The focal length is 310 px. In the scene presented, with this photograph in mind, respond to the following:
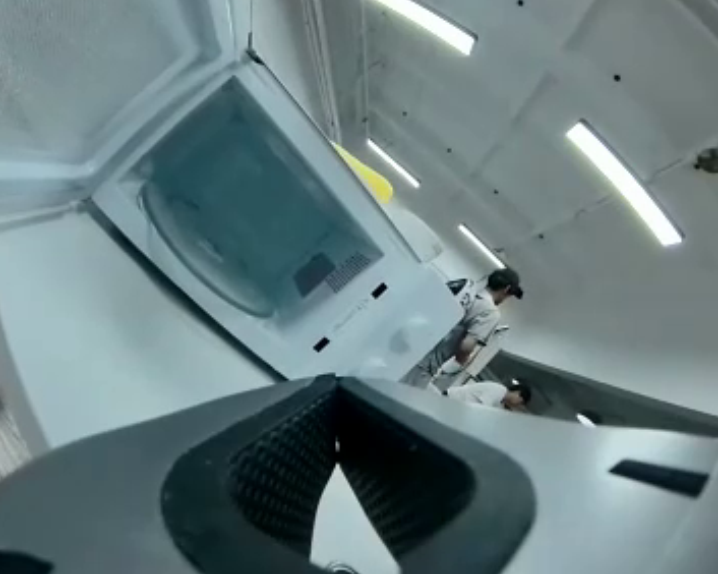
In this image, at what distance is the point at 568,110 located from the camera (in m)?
2.343

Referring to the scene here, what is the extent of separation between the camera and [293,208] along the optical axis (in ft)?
1.820

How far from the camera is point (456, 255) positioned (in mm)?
5509

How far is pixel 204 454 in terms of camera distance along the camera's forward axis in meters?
0.063

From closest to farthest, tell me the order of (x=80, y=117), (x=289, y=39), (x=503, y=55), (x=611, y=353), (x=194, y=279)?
(x=80, y=117)
(x=194, y=279)
(x=503, y=55)
(x=289, y=39)
(x=611, y=353)

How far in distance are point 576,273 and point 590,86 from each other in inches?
110.29

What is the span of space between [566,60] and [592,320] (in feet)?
12.232

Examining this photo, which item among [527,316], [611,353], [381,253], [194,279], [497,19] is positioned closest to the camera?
[194,279]

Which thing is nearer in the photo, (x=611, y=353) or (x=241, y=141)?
(x=241, y=141)

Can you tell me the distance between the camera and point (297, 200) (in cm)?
55.2

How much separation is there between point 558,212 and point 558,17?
2486 millimetres

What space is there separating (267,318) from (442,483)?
1.157 ft

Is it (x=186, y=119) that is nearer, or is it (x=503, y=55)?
(x=186, y=119)

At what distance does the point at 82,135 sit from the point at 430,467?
27.8 cm

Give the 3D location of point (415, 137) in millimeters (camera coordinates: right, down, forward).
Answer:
(938, -2332, 4417)

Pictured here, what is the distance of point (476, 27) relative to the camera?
87.28 inches

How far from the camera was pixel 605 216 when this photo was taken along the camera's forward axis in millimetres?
2952

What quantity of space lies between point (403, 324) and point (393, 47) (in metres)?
4.101

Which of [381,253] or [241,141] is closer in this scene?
[381,253]

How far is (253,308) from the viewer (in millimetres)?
366

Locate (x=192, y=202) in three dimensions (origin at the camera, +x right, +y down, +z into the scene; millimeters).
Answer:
(-298, -142, 485)

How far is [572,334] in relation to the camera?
4.467 metres

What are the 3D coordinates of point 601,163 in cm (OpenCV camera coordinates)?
(181.6, -81.5, 182.9)
